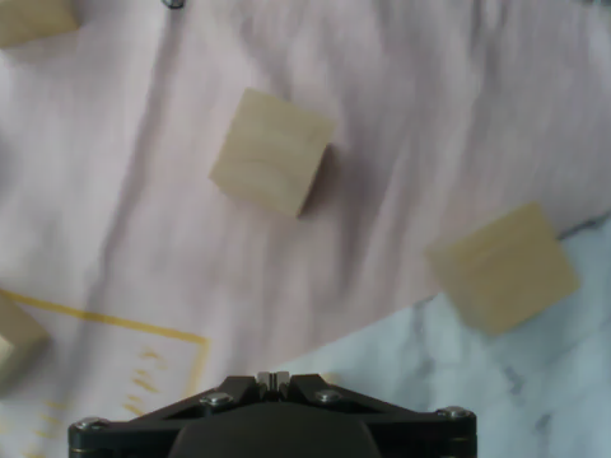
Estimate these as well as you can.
Work out how far the spot at pixel <129, 167> is from the camera's viewpoint.
1) 33 inches
2) 7 inches
3) 15 inches
-> 3)
Work out how far the spot at pixel <0, 150> is from the camera's viewpoint.
1) 24 inches
2) 5 inches
3) 15 inches
4) 9 inches
-> 3)
Work out how far the spot at pixel <536, 97> is from the camera's viewpoint.
1) 10 inches
2) 16 inches
-> 2)
Work out how far the spot at pixel <354, 101> is from the camera's viewpoint.
1) 16 inches
2) 44 inches
3) 26 inches
4) 74 inches
-> 1)
